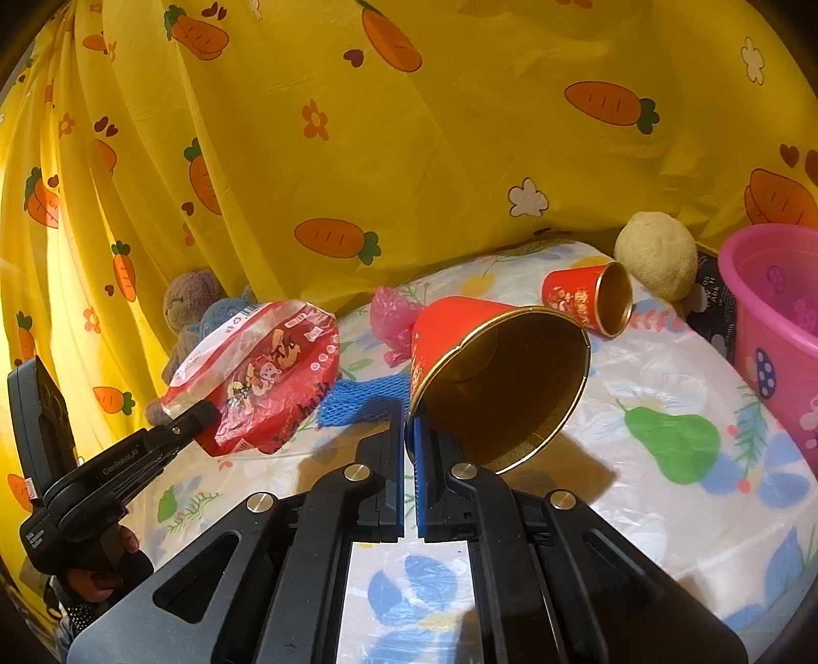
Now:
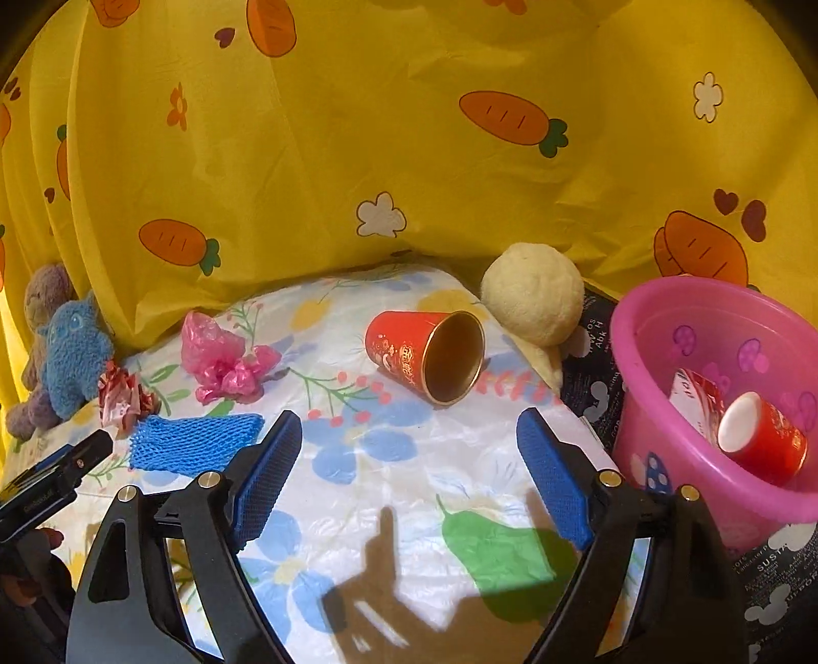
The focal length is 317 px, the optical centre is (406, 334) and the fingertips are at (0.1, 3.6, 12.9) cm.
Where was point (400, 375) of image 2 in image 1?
[575, 316]
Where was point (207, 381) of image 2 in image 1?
[400, 344]
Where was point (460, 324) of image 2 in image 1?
[616, 272]
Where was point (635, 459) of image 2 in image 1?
[749, 361]
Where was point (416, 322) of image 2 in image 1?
[584, 273]
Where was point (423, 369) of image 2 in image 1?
[596, 307]
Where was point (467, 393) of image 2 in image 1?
[625, 328]
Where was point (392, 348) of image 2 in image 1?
[568, 295]
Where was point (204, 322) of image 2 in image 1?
[392, 294]
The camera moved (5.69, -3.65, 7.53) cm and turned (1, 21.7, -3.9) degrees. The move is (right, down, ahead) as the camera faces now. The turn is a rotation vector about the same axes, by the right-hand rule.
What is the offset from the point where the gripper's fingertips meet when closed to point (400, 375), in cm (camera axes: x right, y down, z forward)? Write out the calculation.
Same point in image 1: (575, 316)
Lens distortion: large, but it mostly cancels out here
Without the rotation = (575, 316) rotated by (-1, -21.7, 3.9) degrees = (442, 330)
Disparity in y = 330 − 375 = -45 px
Pixels from centre = 330 − 334 = -4 px
Depth = (focal length × move down − pixels from centre × move ahead) / disparity = (317 × (-3.65) − (-4) × 7.53) / (-45) = (-1157.05 − (-30.12)) / (-45) = -1126.93 / (-45) = 25.0 cm
Right of the camera = (x − centre x) × depth / focal length = (400 − 406) × 25.0 / 317 = -0.5 cm
Down from the camera = (y − centre y) × depth / focal length = (375 − 334) × 25.0 / 317 = 3.2 cm
Offset = (right, down, depth) − fingertips = (-0.5, 3.2, 25.0) − (0.1, 3.6, 12.9) = (-0.6, -0.4, 12.1) cm
Would closing now pinch that exact spot? no
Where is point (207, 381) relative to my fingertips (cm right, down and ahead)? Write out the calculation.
Same point in image 1: (400, 344)
Lens distortion: too large to triangulate
Depth by eye ≈ 27.9 cm
Right of the camera ≈ -20.7 cm
Down from the camera ≈ 4.8 cm
Offset = (right, down, depth) − fingertips = (-20.7, 4.8, 27.9) − (0.1, 3.6, 12.9) = (-20.8, 1.2, 15.0) cm
Would closing now pinch that exact spot? no
